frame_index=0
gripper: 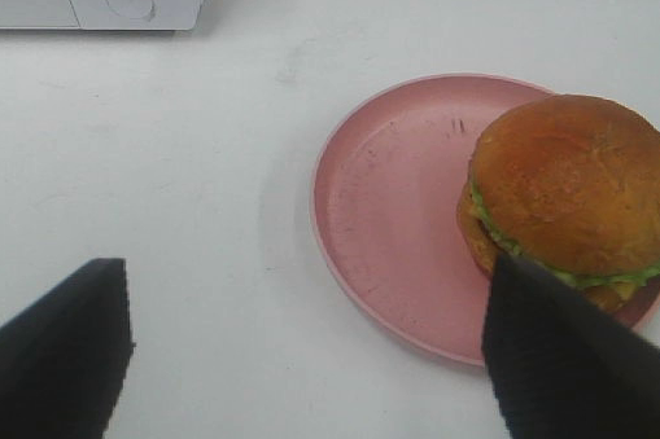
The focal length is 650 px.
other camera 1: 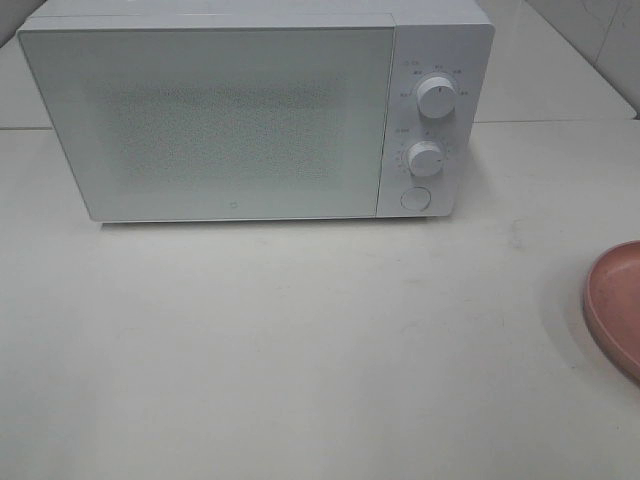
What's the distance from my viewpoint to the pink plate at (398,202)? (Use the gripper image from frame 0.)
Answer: 42.6 cm
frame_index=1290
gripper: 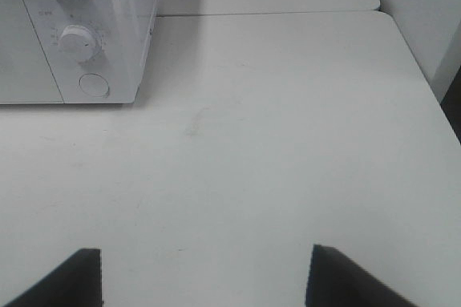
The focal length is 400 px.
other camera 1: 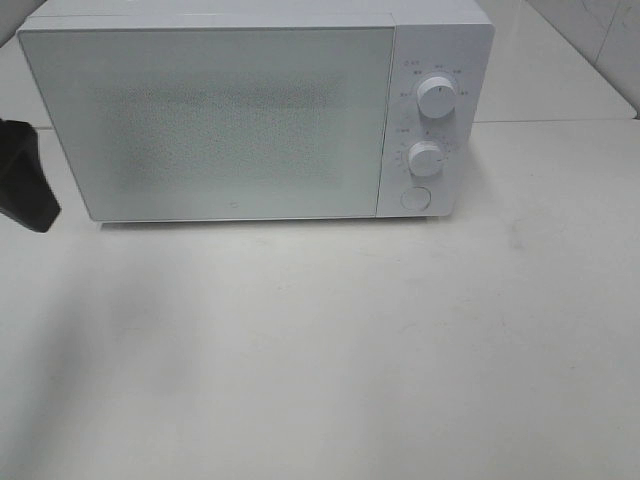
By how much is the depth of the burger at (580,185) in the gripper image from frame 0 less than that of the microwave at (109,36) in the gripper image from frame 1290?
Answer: 13.5 cm
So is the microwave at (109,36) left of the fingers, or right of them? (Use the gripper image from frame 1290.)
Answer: left
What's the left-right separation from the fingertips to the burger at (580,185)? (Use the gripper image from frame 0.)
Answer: 13.5 cm to the right
